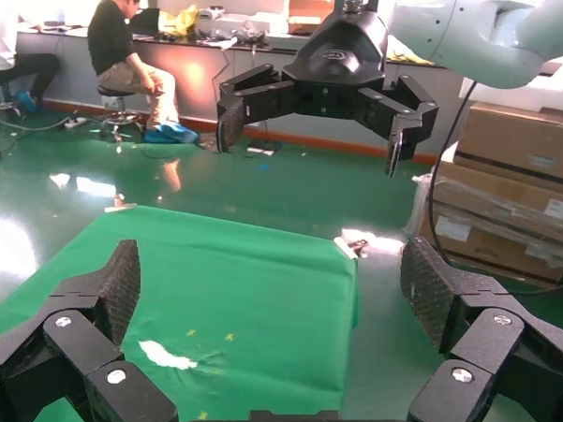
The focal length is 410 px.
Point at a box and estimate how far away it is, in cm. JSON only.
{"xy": [550, 150], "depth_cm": 148.4}
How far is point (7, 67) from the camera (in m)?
3.419
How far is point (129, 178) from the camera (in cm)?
257.9
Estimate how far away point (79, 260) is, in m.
0.775
